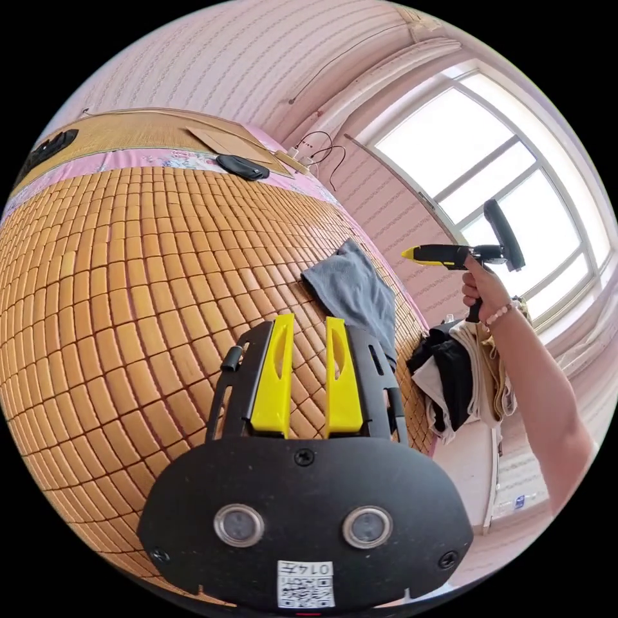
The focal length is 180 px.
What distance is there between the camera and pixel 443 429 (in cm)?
30.3

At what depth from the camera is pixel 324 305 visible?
0.978 ft

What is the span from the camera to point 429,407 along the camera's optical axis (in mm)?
332

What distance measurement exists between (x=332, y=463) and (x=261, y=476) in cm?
2.1

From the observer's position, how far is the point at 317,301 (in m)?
0.295

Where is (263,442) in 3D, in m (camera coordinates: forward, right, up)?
(0.049, -0.016, -0.041)

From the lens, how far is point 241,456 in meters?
0.044

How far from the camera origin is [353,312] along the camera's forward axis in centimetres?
30.6

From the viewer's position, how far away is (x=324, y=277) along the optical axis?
308 millimetres

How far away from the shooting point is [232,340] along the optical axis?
179mm

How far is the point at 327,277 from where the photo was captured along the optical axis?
0.313 metres

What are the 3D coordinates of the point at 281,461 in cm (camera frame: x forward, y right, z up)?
(4.4, -0.9, -4.4)

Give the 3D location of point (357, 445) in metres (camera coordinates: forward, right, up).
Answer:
(0.048, 0.015, -0.041)
